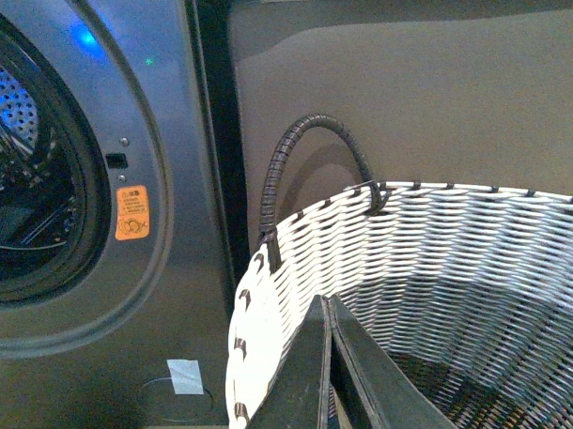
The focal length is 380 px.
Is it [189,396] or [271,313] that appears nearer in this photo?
[271,313]

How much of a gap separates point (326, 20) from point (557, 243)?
31.7 cm

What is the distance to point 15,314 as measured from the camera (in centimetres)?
46.8

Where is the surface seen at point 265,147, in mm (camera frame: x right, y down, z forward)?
(-21, -66, 371)

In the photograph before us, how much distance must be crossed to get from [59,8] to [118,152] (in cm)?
12.0

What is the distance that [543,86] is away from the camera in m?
0.331

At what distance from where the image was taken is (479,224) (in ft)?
1.279

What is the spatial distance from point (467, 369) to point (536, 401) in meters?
0.468

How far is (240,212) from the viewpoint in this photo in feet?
1.329

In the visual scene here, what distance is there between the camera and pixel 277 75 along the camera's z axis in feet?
1.097

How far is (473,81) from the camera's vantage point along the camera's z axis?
331 millimetres

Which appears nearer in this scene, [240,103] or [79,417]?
[79,417]

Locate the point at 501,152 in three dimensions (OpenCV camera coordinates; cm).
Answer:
(20.8, -6.0, 36.1)

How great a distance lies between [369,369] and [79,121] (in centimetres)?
36.2

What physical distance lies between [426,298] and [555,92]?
9.76 inches

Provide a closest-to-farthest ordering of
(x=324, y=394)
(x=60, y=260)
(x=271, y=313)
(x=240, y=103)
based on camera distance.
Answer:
(x=324, y=394) → (x=271, y=313) → (x=240, y=103) → (x=60, y=260)

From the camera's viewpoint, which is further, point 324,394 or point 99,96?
point 99,96

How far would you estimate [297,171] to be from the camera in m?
0.376

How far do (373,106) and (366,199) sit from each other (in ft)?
0.287

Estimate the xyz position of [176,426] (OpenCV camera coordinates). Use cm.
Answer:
(-17.0, 32.6, 56.4)

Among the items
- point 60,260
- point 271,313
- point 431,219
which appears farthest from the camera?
point 60,260

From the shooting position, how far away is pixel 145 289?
0.432 meters

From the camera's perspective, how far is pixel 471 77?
0.329 metres
